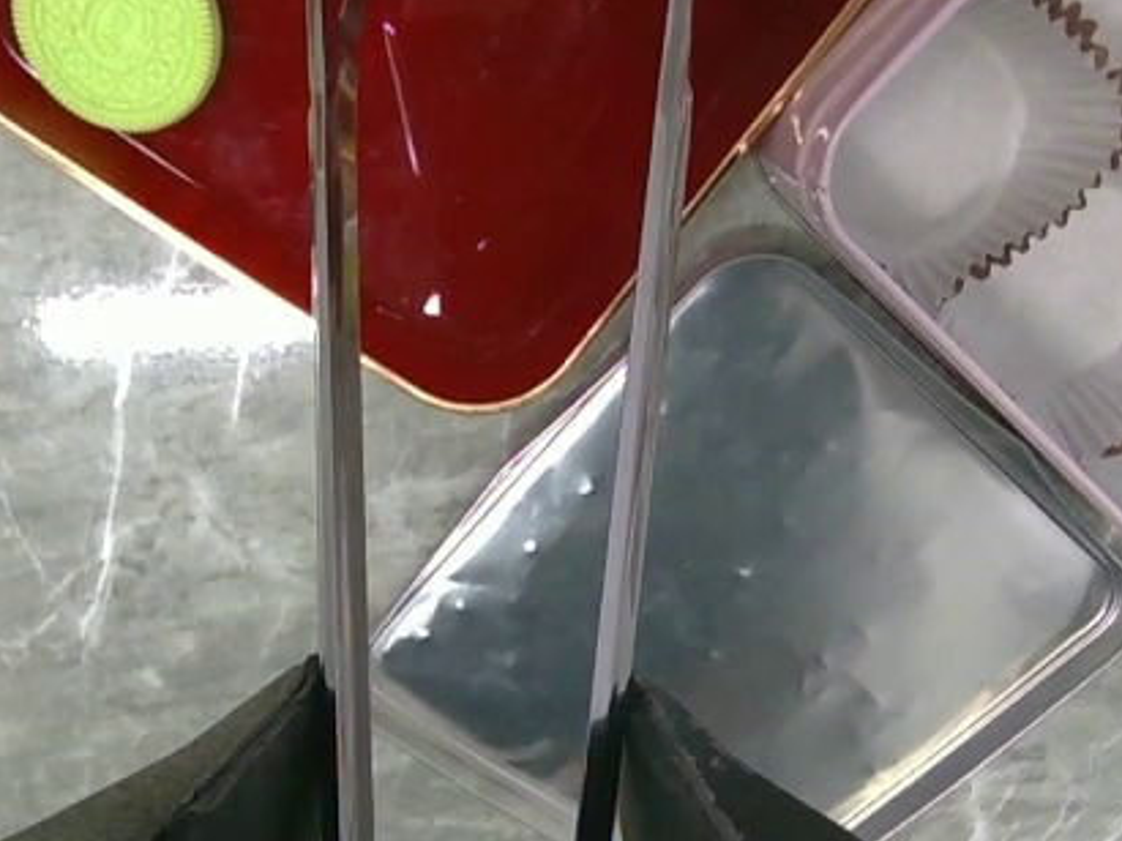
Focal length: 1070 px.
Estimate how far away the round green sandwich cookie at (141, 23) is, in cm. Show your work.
True size ≈ 4.5 cm
Edges: (12, 23), (219, 23)
Size in pixels = 219 - 12 = 207 px
Depth = focal length · true size / size in pixels = 1070 · 4.5 / 207 = 23.3 cm
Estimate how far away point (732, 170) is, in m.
0.263
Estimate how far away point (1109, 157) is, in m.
0.234
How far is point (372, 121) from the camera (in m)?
0.252
